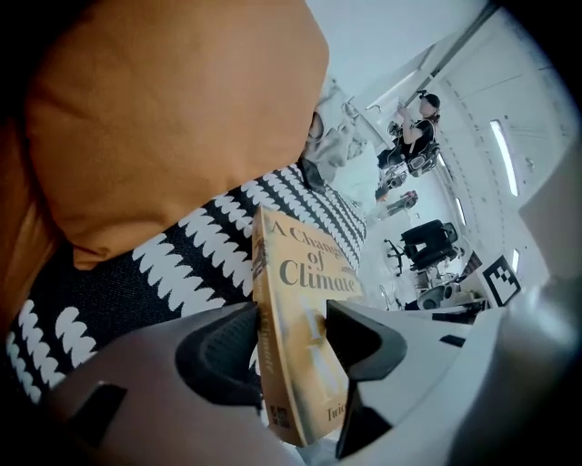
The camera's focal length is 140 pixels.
The camera sees the book located at (306, 346) at a depth of 84 millimeters.
The estimated distance from pixel (412, 199) to the book located at (306, 346) is 5195 millimeters.
Pixel (377, 224) is at a depth of 2369 millimeters.
